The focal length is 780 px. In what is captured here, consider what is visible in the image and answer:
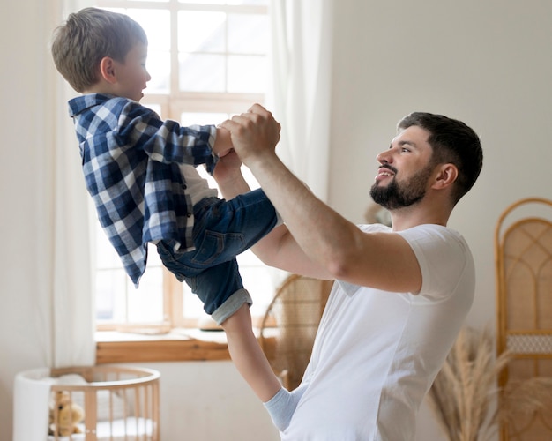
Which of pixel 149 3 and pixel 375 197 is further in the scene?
pixel 149 3

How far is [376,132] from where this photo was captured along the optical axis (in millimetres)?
4301

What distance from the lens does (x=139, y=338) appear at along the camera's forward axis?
4156 millimetres

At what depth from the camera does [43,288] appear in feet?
13.3

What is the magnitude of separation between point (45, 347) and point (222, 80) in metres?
1.77

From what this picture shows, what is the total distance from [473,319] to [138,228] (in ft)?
10.8

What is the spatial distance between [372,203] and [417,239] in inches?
109

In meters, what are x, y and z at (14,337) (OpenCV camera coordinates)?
(-1.36, 0.61, 4.06)

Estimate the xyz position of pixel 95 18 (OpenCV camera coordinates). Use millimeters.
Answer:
(-333, -374, 1438)

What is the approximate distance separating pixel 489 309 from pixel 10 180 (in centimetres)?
269

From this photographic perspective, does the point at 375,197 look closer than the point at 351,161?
Yes

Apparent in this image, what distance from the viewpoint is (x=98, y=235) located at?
14.0ft

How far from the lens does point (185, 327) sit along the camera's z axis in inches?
175

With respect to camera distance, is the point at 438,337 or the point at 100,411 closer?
the point at 438,337

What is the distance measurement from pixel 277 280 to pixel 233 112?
101cm

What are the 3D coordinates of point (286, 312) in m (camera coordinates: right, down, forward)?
(0.05, 0.45, 3.84)

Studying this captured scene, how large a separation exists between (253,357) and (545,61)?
3.40m

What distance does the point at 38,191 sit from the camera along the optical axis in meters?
4.04

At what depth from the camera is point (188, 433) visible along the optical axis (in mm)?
4160

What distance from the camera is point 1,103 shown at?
4051mm

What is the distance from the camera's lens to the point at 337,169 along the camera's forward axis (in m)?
4.29
